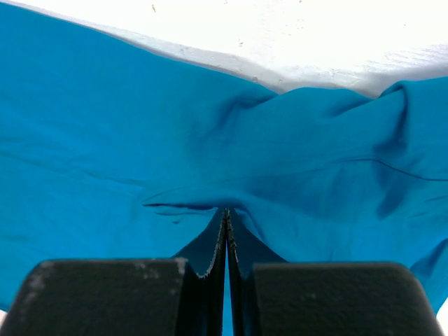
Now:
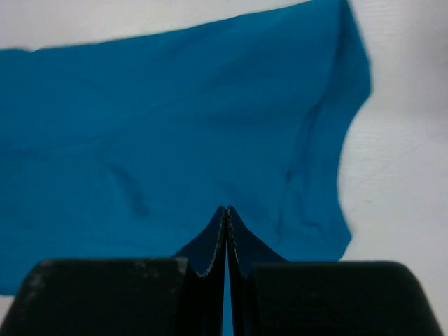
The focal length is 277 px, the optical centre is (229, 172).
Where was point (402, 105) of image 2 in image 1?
out of view
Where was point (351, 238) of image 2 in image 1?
out of view
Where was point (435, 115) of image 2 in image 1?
out of view
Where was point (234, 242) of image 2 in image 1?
on the gripper
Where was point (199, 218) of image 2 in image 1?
hidden
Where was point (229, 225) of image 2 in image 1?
on the gripper
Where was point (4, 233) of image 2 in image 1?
[2, 230]
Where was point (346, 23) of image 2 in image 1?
out of view
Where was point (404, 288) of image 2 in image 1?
on the gripper
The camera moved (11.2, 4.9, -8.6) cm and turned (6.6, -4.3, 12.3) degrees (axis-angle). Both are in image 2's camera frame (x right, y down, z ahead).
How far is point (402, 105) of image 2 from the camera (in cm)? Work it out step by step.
Match in image 1: out of view, so can't triangulate
Depth by eye ~ 21.5 cm
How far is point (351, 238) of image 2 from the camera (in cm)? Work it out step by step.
Match in image 1: out of view, so can't triangulate
Depth by eye ~ 26.8 cm
